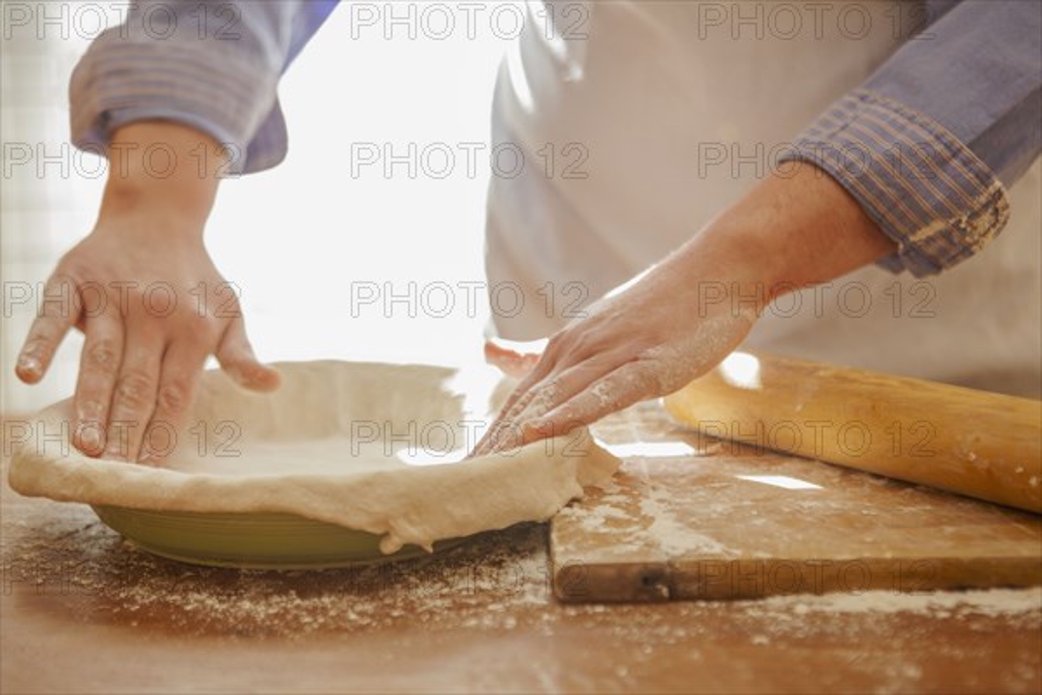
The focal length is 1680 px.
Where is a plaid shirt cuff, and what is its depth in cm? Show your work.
Pixel: (907, 179)
Edges: (822, 115), (987, 242)
Size in the image = √((987 − 822)² + (242 − 115)²) = 208 px
Real size ≈ 10.7 cm
Depth = focal length × real size ÷ size in the image = 1680 × 10.7 ÷ 208 = 86.4 cm
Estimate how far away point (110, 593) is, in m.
0.775
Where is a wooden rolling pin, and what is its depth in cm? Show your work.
Pixel: (874, 423)
Edges: (666, 398), (1041, 457)
Size in the image = √((1041 − 666)² + (457 − 398)²) = 380 px
Real size ≈ 20.3 cm
Depth = focal length × real size ÷ size in the image = 1680 × 20.3 ÷ 380 = 89.7 cm
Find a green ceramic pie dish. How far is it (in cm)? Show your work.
Pixel: (249, 541)
Edges: (96, 513), (454, 544)
Size in the image = √((454 − 96)² + (544 − 513)²) = 359 px
Real size ≈ 16.7 cm
Depth = focal length × real size ÷ size in the image = 1680 × 16.7 ÷ 359 = 78.2 cm
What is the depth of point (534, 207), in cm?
117.8
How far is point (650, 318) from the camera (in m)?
0.876
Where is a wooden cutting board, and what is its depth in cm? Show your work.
Pixel: (770, 527)
Edges: (561, 513), (1041, 544)
Size in the image = √((1041 − 561)² + (544 − 513)²) = 481 px
Real size ≈ 22.8 cm
Depth = focal length × real size ÷ size in the image = 1680 × 22.8 ÷ 481 = 79.6 cm
